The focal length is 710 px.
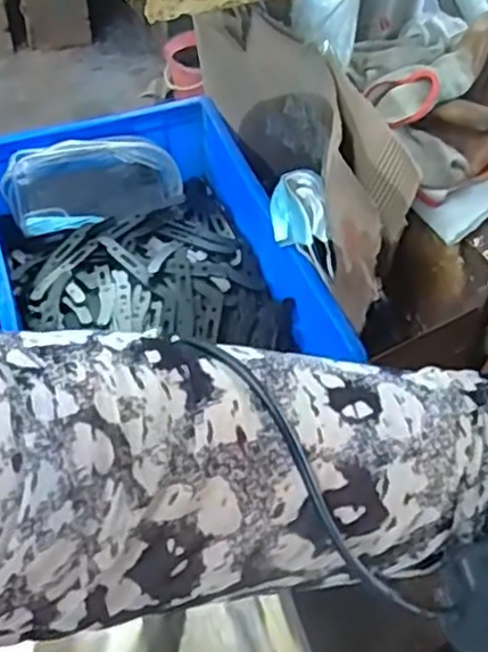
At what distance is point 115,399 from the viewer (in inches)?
8.78

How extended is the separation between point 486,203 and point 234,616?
0.36 m

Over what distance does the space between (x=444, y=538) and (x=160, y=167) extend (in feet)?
2.15

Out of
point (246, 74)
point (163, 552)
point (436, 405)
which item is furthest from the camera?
point (246, 74)

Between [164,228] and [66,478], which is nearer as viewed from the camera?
[66,478]

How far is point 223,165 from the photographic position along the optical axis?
0.92 m

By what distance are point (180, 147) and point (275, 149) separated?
0.603 feet

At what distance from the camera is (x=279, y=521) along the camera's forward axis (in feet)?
0.79

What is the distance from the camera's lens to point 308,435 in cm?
24.1

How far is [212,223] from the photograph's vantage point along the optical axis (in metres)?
0.86

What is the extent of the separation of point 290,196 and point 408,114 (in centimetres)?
17.5

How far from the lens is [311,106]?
65.4 centimetres

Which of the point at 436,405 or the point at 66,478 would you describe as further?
the point at 436,405

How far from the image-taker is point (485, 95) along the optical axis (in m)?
0.61

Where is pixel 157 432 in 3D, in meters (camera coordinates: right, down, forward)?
(-0.026, 0.030, 0.228)

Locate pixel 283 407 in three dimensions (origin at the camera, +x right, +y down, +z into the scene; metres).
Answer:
(0.013, 0.024, 0.241)

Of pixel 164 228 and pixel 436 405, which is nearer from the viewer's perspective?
pixel 436 405

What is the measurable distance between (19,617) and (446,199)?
18.12 inches

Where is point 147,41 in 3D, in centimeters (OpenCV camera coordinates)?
(-32.0, -93.3, 219.1)

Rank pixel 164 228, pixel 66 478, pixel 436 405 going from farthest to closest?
pixel 164 228
pixel 436 405
pixel 66 478

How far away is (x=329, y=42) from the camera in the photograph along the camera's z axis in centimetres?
59.1

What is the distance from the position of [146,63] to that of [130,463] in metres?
2.10

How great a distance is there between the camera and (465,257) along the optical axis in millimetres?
582
